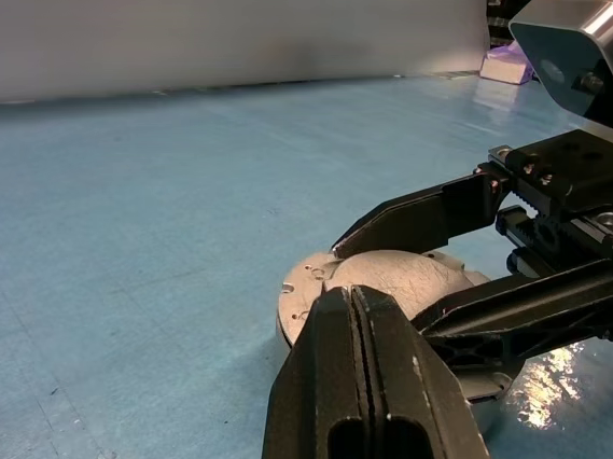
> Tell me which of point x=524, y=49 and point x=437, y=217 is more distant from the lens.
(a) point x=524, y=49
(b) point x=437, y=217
(b)
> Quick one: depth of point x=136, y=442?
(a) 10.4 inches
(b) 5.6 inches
(b)
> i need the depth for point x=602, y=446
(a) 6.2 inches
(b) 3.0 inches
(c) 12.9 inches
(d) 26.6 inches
(a)
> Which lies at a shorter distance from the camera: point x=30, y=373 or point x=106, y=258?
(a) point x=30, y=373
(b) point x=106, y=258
(a)
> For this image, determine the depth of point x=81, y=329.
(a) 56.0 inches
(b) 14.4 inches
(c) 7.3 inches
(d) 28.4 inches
(c)
